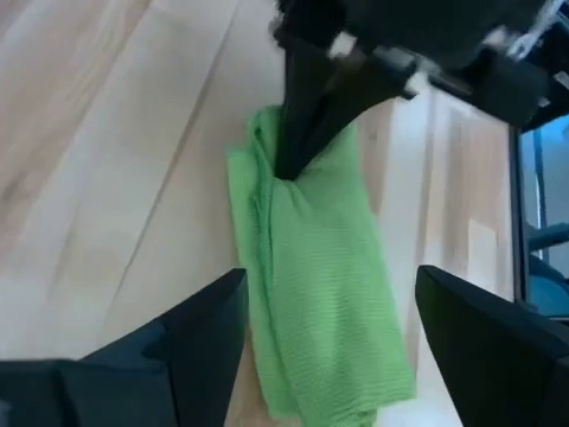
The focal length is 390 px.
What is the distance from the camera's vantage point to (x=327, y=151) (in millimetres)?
223

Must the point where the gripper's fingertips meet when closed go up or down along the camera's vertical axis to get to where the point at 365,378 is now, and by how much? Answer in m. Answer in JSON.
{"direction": "down", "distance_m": 0.056}

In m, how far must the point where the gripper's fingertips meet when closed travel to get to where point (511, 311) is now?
0.05

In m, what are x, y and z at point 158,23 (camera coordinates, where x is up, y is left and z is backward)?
(0.107, 0.071, -0.218)

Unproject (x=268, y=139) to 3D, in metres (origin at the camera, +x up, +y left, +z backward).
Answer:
(0.042, 0.009, -0.217)

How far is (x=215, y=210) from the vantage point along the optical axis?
20.0cm

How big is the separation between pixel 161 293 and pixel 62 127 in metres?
0.09

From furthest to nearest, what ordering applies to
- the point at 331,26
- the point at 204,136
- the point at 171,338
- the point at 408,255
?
the point at 408,255
the point at 204,136
the point at 331,26
the point at 171,338

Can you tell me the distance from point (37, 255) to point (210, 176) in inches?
3.38

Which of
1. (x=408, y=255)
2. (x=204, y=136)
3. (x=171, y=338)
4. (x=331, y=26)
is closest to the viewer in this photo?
(x=171, y=338)

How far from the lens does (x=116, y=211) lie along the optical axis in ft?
0.58

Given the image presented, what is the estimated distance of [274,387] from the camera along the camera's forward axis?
0.18m

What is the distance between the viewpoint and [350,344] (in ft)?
0.59

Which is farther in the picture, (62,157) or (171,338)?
(62,157)

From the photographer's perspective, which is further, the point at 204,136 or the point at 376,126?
the point at 376,126

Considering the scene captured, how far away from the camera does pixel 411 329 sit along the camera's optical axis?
240 mm

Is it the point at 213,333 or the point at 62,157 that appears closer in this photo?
the point at 213,333

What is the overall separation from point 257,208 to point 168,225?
1.82 inches

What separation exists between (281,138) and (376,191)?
0.09 meters

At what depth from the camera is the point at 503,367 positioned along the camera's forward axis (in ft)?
0.22

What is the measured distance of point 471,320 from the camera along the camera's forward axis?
7.7 centimetres

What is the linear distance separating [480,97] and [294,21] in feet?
0.31

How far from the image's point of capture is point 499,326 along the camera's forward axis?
0.07 meters

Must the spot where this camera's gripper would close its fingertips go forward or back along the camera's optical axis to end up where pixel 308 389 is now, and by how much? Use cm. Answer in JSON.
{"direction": "forward", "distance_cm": 6.3}

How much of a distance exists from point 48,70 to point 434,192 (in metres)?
0.26

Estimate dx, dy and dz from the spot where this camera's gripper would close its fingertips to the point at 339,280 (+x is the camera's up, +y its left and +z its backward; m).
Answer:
(-0.013, -0.014, -0.081)

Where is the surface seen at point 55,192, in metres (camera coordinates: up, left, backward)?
(0.009, 0.098, -0.166)
